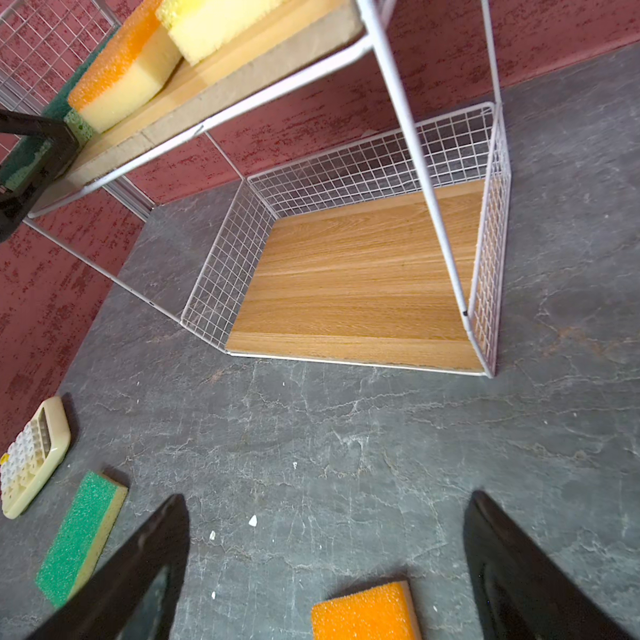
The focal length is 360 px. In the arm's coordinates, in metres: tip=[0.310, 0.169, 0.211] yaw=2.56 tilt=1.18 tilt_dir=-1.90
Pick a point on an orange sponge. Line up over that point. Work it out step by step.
Orange sponge: pixel (375, 614)
Going straight down, the gripper lands at: (476, 561)
Gap right in the picture ~ -0.065 m
Gap up in the picture ~ -0.026 m
Picture right, in the arm's axes = (cos(yaw), sin(yaw)) = (cos(2.56), sin(2.56)) = (-0.836, 0.549)
Picture up, in the arm's axes = (-sin(yaw), cos(yaw)) = (-0.549, -0.836)
Move = gap right * picture right + gap up * picture up = -0.065 * (-0.836, 0.549) + (-0.026) * (-0.549, -0.836) = (0.069, -0.014) m
Target = tip + move = (0.310, 0.169) + (0.069, -0.014) = (0.379, 0.155) m
Length of the move = sqrt(0.069**2 + (-0.014)**2) = 0.070 m
Lined up already (within 0.02 m)? 0.070 >= 0.02, so no
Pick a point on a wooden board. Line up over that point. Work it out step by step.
Wooden board: pixel (350, 296)
Going straight down, the gripper lands at: (476, 561)
Gap right in the picture ~ -0.066 m
Gap up in the picture ~ 0.216 m
Picture right, in the arm's axes = (cos(yaw), sin(yaw)) = (cos(2.56), sin(2.56)) = (-0.836, 0.549)
Picture up, in the arm's axes = (-sin(yaw), cos(yaw)) = (-0.549, -0.836)
Move = gap right * picture right + gap up * picture up = -0.066 * (-0.836, 0.549) + 0.216 * (-0.549, -0.836) = (-0.063, -0.217) m
Target = tip + move = (0.310, 0.169) + (-0.063, -0.217) = (0.247, -0.048) m
Length of the move = sqrt((-0.063)**2 + (-0.217)**2) = 0.226 m
Lined up already (within 0.02 m)? 0.226 >= 0.02, so no
